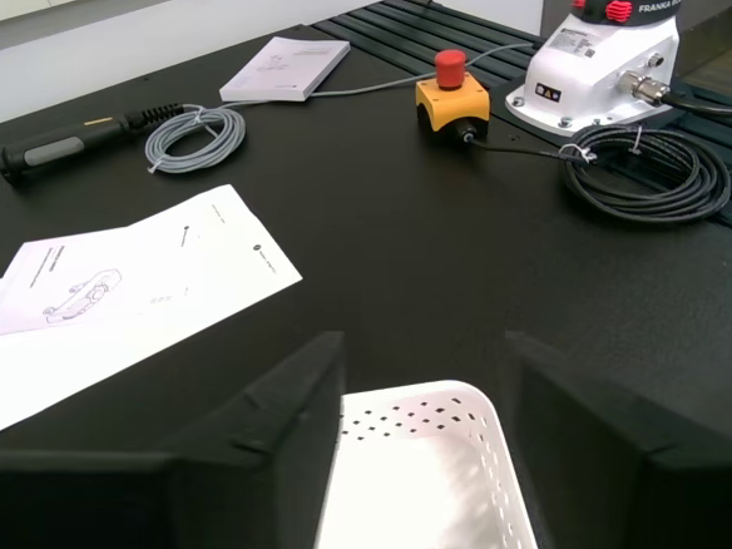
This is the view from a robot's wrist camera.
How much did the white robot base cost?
The photo can't show what it cost.

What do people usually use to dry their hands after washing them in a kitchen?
A towel

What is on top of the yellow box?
A red button

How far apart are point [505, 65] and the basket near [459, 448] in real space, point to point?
~64.4 cm

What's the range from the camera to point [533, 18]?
Approximately 149.5 cm.

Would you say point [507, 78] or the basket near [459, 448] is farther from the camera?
Point [507, 78] is further away.

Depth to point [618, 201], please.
Roughly 47.8 cm from the viewpoint.

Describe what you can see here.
A dark tabletop holds printed papers, a booklet, coiled cables and a yellow box with a red button. Part of a white robot base stands at the back right, and a black handheld device lies on the left. In front, a white container with small holes sits between two blurry dark gripper fingers.

